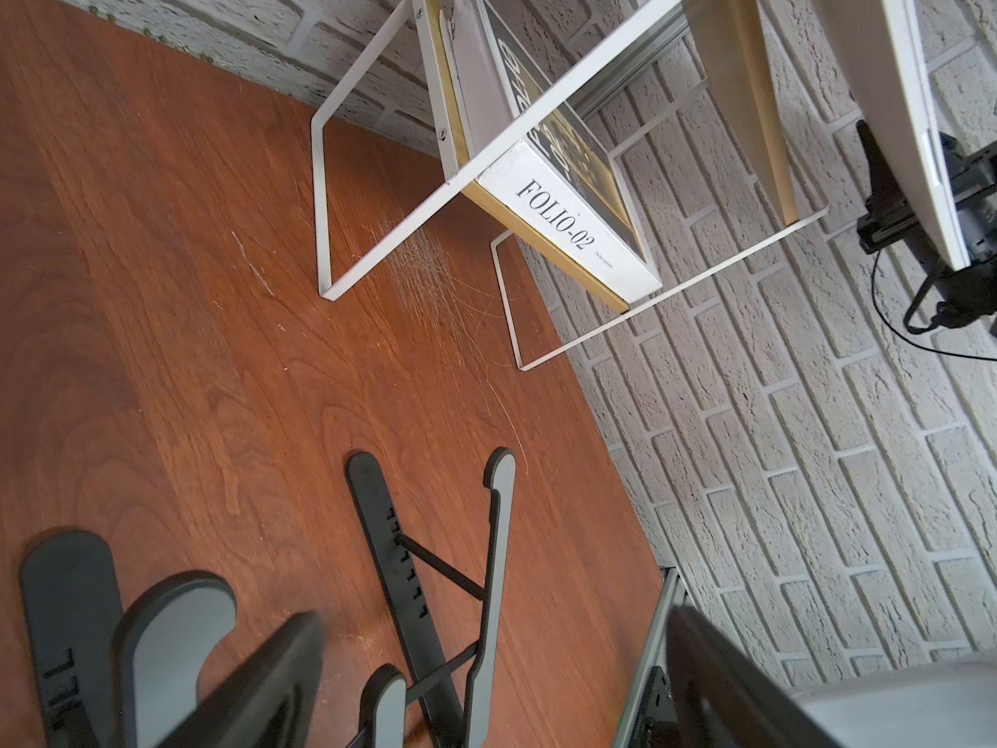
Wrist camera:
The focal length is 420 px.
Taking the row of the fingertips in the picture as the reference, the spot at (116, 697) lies below it.
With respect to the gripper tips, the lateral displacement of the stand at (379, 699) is 6 cm to the left.
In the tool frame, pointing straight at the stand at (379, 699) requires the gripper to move down.
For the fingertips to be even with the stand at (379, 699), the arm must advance 5 cm.
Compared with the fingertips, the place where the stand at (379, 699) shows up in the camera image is lower.
